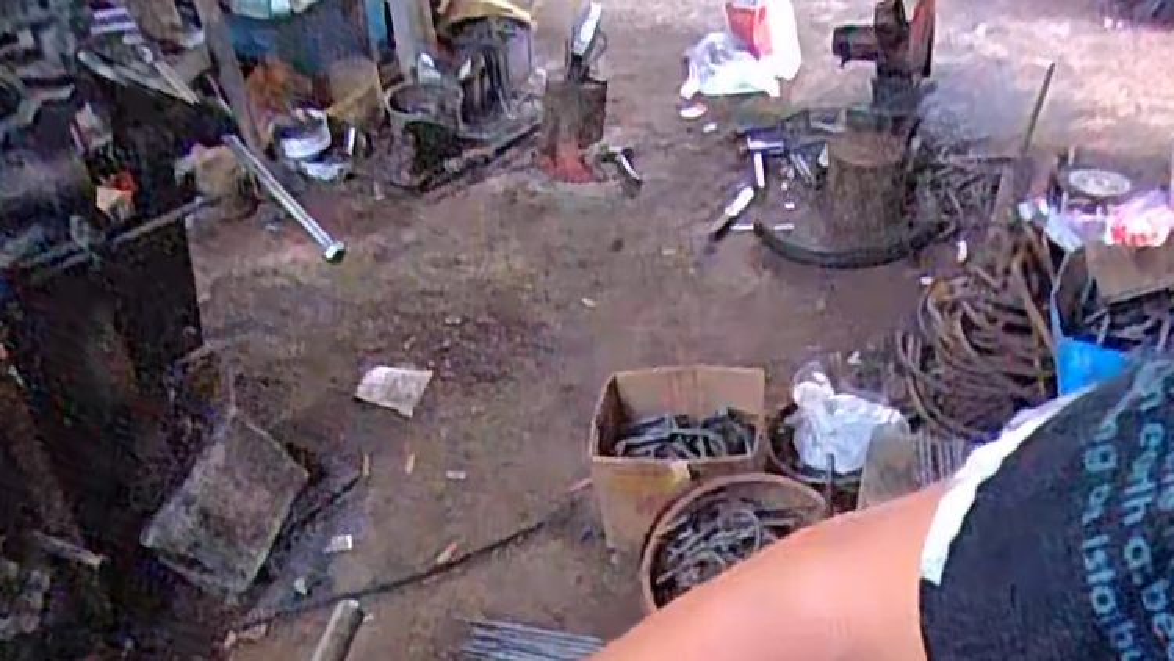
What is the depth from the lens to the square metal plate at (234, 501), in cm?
178.3
